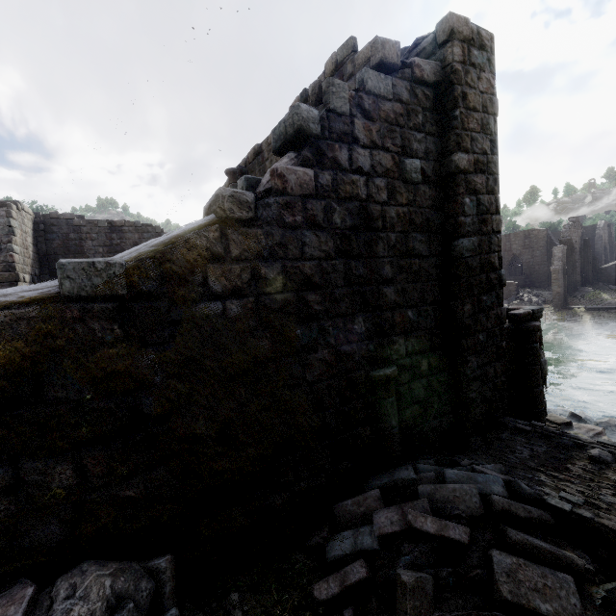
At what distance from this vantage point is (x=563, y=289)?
1127 inches

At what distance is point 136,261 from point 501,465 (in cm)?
564

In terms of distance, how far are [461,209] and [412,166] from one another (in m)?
1.16

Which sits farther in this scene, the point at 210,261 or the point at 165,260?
the point at 210,261

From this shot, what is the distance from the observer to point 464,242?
5.34 meters

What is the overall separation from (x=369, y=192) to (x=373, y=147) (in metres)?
0.69

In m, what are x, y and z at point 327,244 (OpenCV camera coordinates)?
(0.28, -0.89, 4.33)

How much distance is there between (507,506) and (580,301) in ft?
111

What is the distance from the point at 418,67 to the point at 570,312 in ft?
102

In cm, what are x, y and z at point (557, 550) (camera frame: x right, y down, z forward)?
(261, 253, 322)

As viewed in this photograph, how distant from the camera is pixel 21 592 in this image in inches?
94.9

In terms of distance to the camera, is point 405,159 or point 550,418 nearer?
point 405,159

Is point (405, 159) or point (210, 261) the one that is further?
point (405, 159)

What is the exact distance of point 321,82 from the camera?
4770mm

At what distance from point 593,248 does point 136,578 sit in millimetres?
56479

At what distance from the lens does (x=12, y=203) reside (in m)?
14.7

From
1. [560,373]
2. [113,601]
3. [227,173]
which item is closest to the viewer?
[113,601]

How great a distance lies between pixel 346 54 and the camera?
7383 mm

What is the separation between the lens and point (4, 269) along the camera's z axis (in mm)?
13211

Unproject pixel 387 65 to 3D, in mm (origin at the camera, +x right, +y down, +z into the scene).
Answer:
(1230, -3749, 4770)

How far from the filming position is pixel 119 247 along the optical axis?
19.7 m

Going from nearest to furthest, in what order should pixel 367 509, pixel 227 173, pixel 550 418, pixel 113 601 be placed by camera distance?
pixel 113 601 < pixel 367 509 < pixel 550 418 < pixel 227 173

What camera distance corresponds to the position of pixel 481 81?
5512 mm
